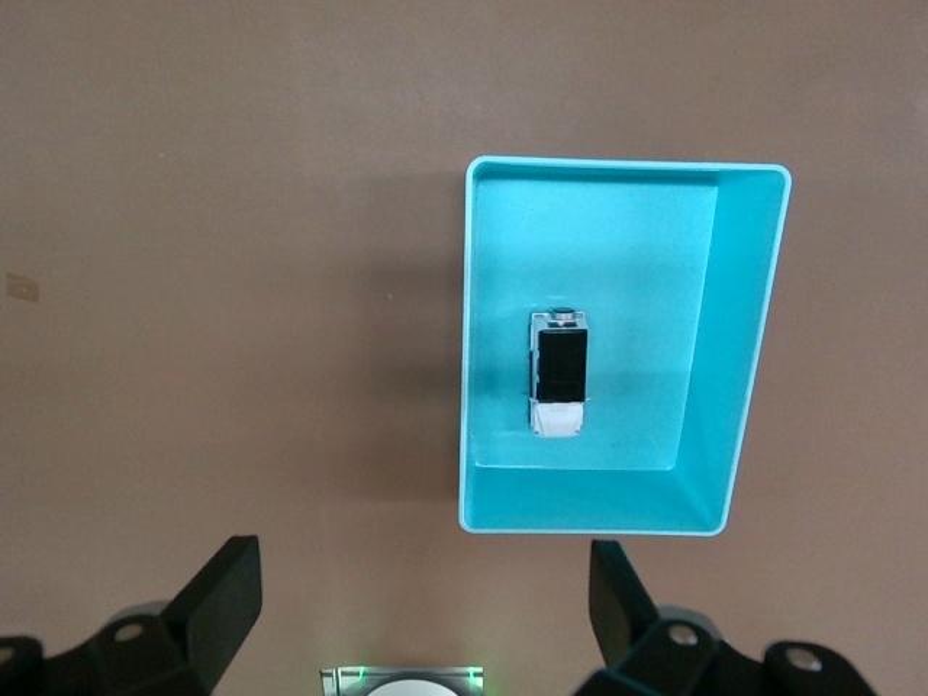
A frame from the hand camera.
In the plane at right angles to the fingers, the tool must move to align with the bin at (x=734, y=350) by 0.242 metres right and 0.023 metres up.
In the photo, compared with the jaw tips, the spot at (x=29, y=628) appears lower.
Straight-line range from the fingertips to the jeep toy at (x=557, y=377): 0.362 metres.
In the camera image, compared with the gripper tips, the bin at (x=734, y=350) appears higher.
